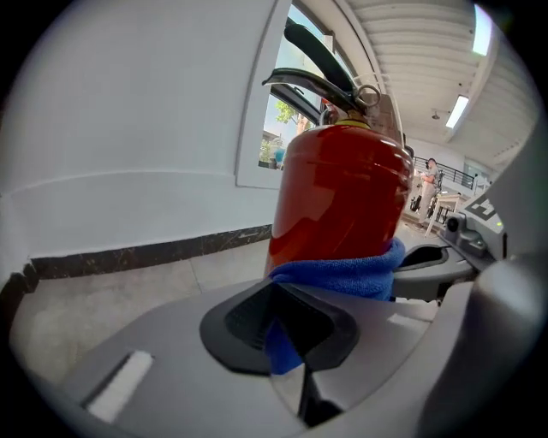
the surface at (184,121) depth estimate - 31 cm
measured depth of the surface at (259,214) - 64 cm
further back: the surface at (258,242) or the surface at (218,246) - The surface at (258,242)
